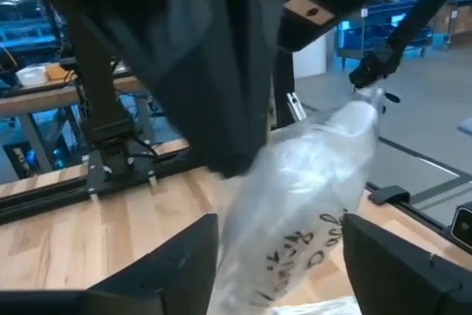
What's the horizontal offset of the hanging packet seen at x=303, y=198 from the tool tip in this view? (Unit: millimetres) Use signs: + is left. -4
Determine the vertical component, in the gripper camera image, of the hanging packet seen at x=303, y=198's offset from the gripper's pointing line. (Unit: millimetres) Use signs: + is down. -16
